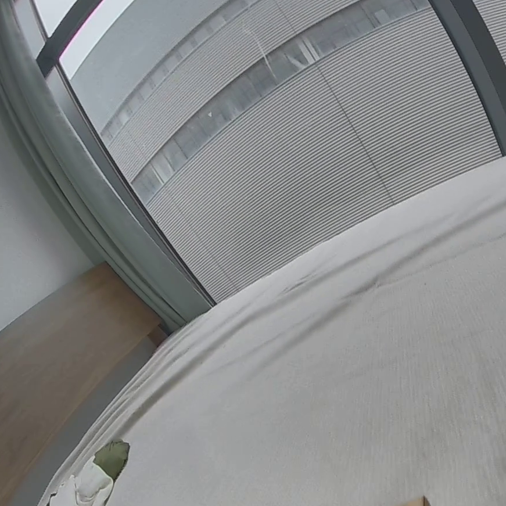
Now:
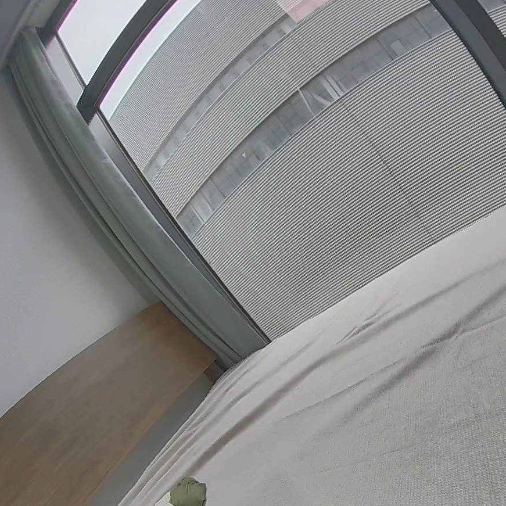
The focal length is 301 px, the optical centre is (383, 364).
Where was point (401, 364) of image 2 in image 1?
[316, 319]
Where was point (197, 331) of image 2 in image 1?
[142, 293]
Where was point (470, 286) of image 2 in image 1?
[401, 245]
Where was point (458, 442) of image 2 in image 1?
[346, 391]
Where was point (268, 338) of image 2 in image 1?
[214, 301]
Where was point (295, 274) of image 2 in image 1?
[244, 236]
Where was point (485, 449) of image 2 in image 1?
[368, 398]
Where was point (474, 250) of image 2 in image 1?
[417, 214]
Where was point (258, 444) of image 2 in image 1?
[179, 401]
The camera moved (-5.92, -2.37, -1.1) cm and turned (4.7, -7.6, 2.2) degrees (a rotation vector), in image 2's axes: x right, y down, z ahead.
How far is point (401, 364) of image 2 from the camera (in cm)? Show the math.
In image 1: (316, 319)
Lens distortion: small
Corrected for the turn = (316, 319) rotated by (-4.7, 7.6, -2.2) degrees = (356, 346)
Parallax in x = 356 - 401 = -45 px
Pixels from centre = 356 - 383 = -27 px
Depth = (focal length * move right - pixels from centre * move ahead) / parallax = (301 * (-5.92) - (-27) * (-1.1)) / (-45) = (-1781.92 - 29.7) / (-45) = -1811.62 / (-45) = 40.3 cm
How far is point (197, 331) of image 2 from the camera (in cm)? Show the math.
In image 1: (142, 293)
Lens distortion: too large to triangulate
Estimated depth ≈ 124.3 cm
